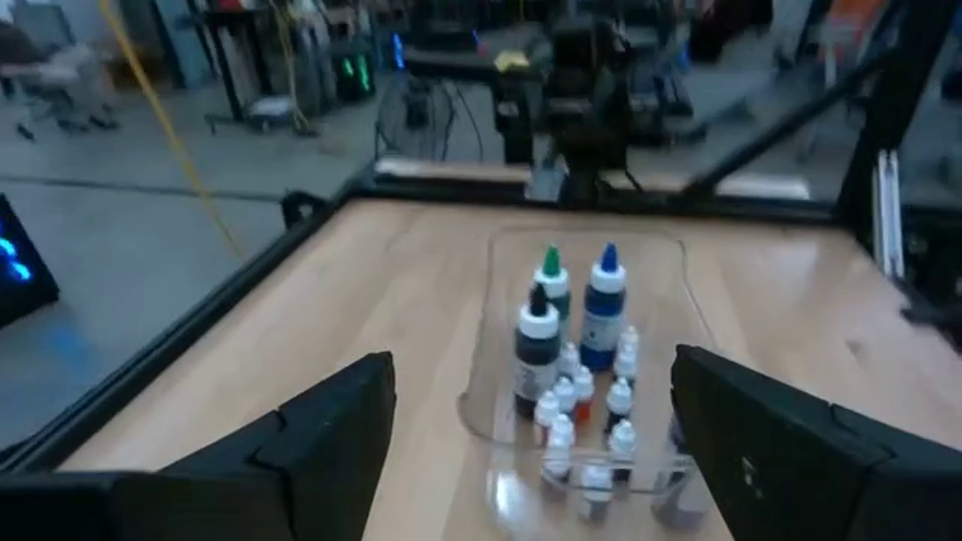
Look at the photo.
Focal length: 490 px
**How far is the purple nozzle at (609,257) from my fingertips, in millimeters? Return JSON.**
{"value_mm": 295}

